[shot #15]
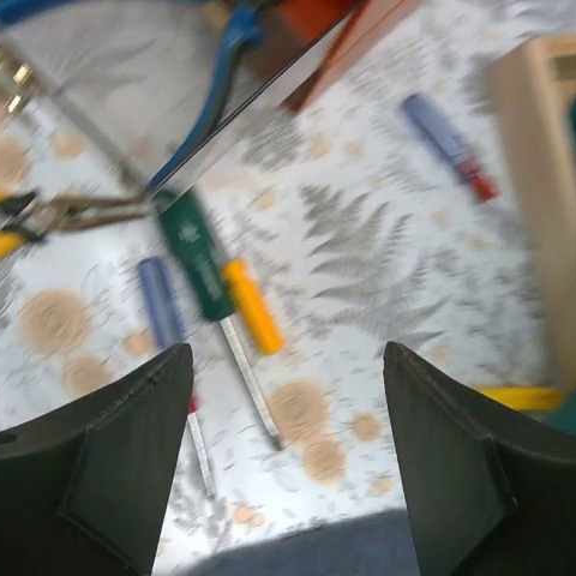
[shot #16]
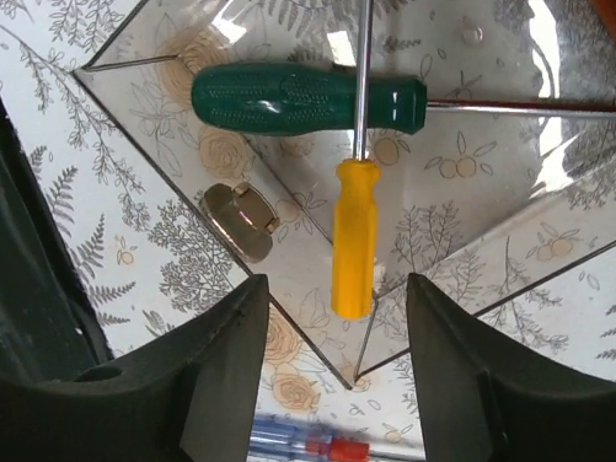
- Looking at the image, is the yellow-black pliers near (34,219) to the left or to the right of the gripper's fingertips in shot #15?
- Left
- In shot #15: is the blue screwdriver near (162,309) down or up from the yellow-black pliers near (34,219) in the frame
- Down
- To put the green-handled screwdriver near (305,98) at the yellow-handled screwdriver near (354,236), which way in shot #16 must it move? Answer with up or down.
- Down
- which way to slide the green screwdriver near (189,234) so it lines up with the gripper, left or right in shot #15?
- Right
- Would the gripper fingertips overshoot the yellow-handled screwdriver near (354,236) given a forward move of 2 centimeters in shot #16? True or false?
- False
